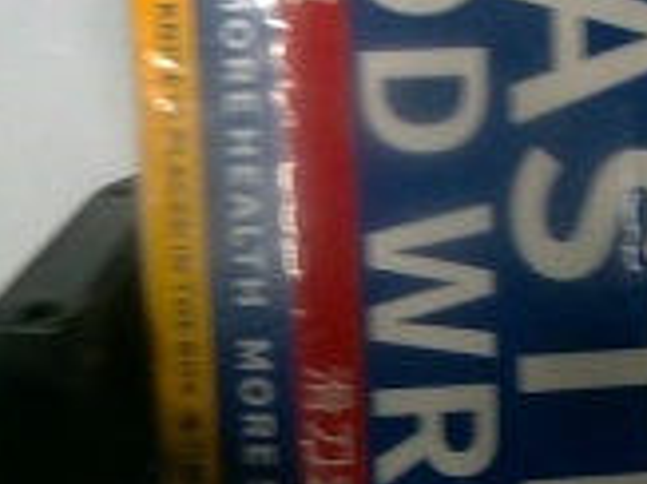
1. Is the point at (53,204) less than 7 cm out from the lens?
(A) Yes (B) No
B
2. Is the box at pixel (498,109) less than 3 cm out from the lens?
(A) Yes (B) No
B
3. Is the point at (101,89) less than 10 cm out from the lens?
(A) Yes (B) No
B
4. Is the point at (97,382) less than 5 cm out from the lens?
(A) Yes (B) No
B
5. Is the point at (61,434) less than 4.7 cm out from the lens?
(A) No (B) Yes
A
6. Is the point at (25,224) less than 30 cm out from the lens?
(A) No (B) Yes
B
